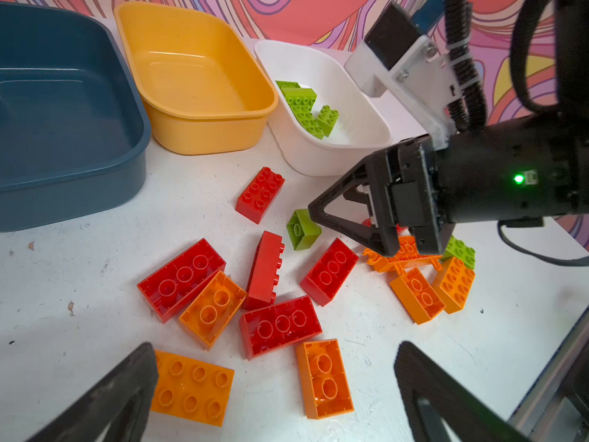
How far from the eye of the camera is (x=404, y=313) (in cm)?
28.6

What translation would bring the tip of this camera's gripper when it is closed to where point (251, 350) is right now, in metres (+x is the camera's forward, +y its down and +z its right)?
(0.093, 0.042, -0.025)

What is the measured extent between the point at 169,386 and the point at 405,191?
0.19 metres

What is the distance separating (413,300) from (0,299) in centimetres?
35.7

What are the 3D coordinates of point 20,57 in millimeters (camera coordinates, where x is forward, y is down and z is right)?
(261, -178, -320)

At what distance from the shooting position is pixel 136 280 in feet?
0.67

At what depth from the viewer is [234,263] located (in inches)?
9.60

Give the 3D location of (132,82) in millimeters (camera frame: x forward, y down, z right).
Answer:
(235, -131, -163)

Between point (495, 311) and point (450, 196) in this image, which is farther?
point (495, 311)

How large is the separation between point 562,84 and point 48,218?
1.096 ft

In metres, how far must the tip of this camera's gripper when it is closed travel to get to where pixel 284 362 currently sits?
0.14

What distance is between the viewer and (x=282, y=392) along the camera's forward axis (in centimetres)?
20.2

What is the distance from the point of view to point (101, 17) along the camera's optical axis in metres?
0.42

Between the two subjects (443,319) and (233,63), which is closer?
(443,319)

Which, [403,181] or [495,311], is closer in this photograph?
[403,181]

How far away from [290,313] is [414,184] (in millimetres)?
141

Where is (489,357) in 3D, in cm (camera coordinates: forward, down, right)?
(29.5, 14.2, 21.4)

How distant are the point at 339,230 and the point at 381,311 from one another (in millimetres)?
122

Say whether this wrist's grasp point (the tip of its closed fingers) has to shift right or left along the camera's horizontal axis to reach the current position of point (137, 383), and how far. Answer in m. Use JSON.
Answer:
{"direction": "left", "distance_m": 0.047}

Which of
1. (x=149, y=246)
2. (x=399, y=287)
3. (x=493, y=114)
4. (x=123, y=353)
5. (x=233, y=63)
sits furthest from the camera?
(x=493, y=114)

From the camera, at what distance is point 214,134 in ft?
0.91

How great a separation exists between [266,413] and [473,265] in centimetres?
30.7

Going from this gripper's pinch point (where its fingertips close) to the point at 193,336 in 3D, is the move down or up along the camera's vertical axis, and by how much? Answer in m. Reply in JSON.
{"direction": "down", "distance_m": 0.033}

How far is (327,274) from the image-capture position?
25.2cm

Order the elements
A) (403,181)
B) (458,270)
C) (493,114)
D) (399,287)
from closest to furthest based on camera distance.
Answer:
(403,181), (399,287), (458,270), (493,114)

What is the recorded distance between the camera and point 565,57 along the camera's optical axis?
4.19 inches

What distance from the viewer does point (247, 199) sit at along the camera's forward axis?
26.5 centimetres
